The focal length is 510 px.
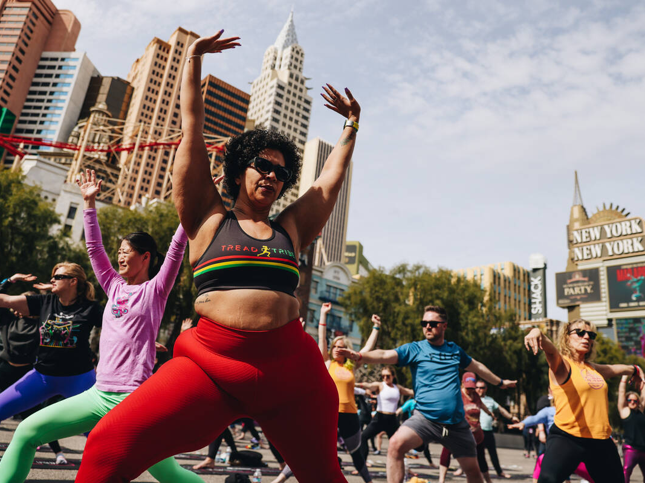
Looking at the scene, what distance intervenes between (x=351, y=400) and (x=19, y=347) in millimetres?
4515

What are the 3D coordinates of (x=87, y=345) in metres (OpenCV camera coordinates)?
(-2.00, 0.89, 4.34)

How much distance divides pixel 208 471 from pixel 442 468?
385 centimetres

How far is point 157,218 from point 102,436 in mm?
28734

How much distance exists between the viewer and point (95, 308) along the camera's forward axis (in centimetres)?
431

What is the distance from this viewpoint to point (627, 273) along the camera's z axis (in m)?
67.7

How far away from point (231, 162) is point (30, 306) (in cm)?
285

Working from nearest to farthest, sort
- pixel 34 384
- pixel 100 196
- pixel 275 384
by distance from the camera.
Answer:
pixel 275 384 → pixel 34 384 → pixel 100 196

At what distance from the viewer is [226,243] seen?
209 centimetres

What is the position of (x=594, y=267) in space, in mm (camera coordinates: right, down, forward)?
(38087, 3595, 71729)

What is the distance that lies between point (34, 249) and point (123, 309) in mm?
25365

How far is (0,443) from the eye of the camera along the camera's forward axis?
6.86m

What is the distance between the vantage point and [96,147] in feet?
177

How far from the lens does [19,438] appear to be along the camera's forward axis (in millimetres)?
2955

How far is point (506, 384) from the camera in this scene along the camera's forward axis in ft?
19.0

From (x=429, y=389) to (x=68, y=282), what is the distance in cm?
366

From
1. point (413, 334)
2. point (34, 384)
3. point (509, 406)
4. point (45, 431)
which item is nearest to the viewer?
point (45, 431)

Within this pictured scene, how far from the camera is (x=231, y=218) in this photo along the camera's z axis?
7.35 ft

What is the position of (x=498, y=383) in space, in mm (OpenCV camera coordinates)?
(2003, 1621, 5829)

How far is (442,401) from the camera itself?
5.28 m

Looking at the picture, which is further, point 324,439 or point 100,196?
point 100,196

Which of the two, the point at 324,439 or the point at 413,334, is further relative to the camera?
the point at 413,334

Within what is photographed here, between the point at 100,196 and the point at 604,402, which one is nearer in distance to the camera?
the point at 604,402
